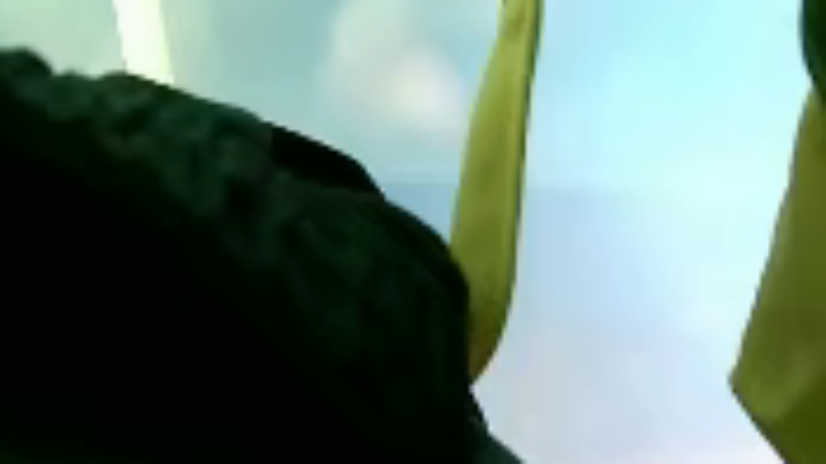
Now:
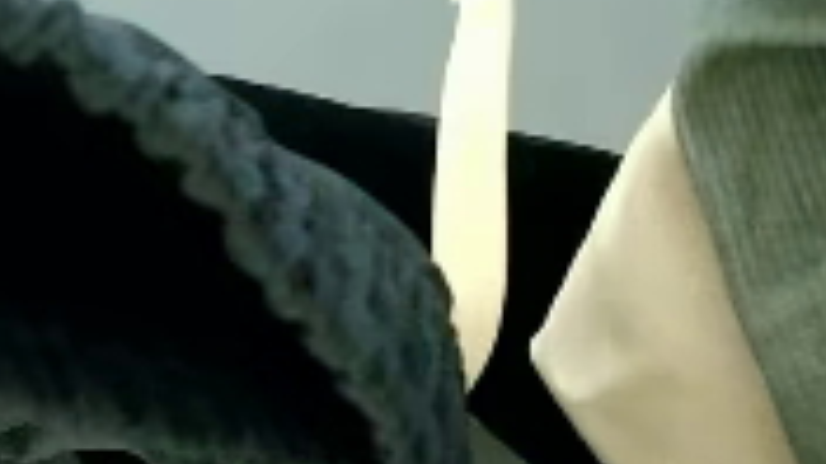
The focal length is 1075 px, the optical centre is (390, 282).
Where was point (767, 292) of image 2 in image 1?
out of view
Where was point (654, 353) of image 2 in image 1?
out of view
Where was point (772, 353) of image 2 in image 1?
out of view
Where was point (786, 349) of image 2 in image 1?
out of view
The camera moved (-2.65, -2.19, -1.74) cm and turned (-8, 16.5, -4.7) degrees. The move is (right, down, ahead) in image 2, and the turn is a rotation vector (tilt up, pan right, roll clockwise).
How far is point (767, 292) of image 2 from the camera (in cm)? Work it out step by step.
Same point in image 1: out of view, so can't triangulate
Depth by eye ≈ 15.1 cm
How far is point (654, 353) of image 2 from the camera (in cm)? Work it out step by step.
Same point in image 1: out of view, so can't triangulate
Depth by eye ≈ 17.6 cm
